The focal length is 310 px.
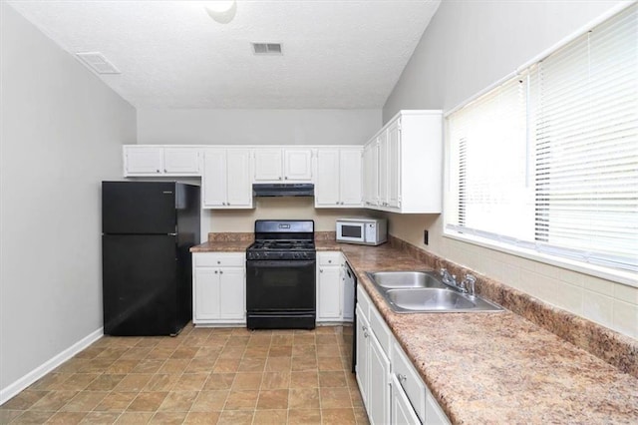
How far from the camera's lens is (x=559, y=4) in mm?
1170

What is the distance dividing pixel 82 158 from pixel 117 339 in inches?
74.6

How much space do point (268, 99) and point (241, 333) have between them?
2.80 metres

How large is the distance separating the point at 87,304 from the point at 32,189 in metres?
1.28

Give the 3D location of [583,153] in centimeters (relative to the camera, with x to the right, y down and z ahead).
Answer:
(97, -22, 112)

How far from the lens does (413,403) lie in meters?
1.12

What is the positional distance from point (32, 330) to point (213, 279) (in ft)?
4.99

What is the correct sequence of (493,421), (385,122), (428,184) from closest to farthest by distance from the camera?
(493,421)
(428,184)
(385,122)

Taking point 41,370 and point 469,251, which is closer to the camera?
point 469,251

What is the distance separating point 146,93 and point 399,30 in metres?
2.93

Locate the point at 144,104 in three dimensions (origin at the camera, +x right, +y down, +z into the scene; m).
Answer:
(-2.24, -1.39, 3.91)

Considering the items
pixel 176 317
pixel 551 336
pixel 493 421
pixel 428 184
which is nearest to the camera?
pixel 493 421

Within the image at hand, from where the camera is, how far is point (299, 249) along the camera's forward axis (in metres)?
3.45

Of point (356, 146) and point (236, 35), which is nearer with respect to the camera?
point (236, 35)

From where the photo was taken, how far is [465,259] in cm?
192

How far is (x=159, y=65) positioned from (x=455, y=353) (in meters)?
3.44

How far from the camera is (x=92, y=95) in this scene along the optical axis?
3.15m

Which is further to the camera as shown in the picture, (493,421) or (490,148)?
(490,148)

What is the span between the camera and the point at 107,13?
2.29 meters

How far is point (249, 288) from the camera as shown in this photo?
135 inches

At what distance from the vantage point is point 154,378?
2518 millimetres

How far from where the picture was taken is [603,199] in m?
1.04

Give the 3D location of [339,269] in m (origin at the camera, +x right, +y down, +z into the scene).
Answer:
(0.24, 0.66, 3.53)
